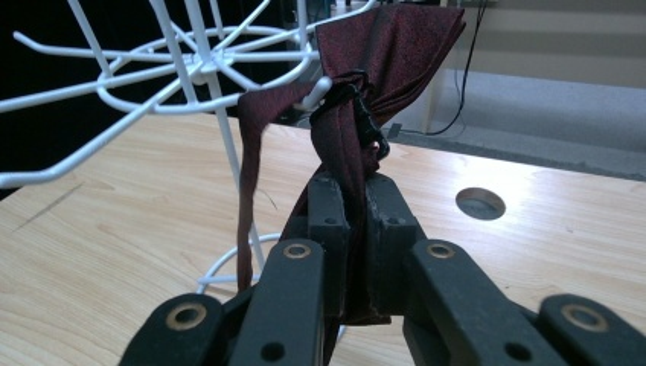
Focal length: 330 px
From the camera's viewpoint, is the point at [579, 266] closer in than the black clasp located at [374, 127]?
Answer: No.
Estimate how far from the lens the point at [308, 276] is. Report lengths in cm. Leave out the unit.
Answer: 6.2
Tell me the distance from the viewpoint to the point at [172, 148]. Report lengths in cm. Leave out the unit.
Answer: 46.8
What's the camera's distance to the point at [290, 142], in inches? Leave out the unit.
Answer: 17.9
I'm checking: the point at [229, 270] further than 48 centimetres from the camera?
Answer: No.
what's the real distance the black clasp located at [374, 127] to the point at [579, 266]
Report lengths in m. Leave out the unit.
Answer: 0.288
